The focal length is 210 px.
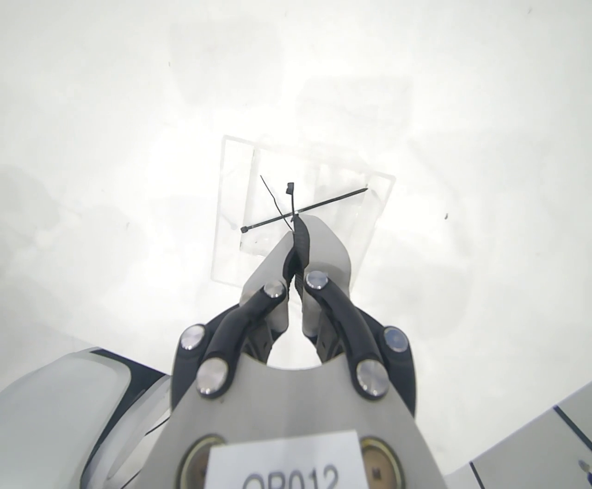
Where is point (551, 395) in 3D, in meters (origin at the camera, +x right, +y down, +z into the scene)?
(0.229, 0.158, 0.194)

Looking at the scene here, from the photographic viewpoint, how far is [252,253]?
179mm

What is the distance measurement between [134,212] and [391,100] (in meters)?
0.220

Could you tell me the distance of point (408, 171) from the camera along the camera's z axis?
0.141 meters

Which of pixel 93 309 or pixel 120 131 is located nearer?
pixel 120 131

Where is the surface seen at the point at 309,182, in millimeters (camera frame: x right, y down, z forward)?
(-1, -34, 152)

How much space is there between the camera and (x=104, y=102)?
148 millimetres

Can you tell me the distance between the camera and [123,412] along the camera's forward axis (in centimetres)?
37.1

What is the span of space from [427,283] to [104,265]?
0.993 feet

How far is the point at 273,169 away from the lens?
15.2 centimetres

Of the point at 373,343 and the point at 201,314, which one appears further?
the point at 201,314

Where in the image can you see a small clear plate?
(231, 184)

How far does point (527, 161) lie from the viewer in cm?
13.1

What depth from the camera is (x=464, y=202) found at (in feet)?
0.470

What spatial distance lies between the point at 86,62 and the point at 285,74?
0.138 m

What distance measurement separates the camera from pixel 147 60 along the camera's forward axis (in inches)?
5.30

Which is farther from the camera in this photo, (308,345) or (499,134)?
(308,345)

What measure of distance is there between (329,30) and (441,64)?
67mm
